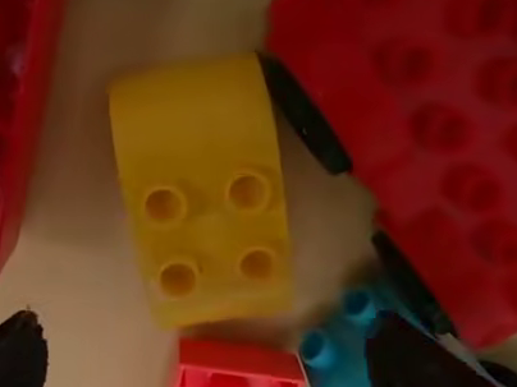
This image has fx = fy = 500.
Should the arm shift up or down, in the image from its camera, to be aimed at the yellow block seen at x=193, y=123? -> up
